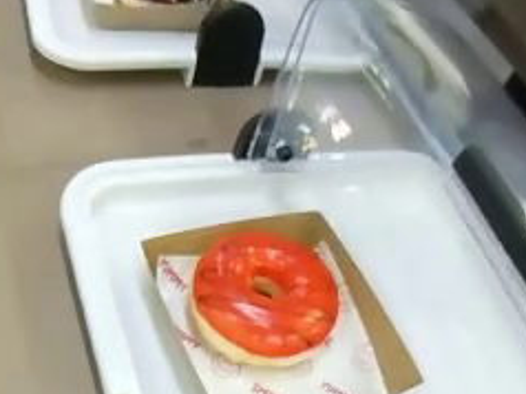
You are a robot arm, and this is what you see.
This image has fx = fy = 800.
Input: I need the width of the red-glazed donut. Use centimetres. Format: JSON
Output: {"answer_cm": 8.7}
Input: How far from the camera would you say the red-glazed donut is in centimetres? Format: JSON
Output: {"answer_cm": 49.7}
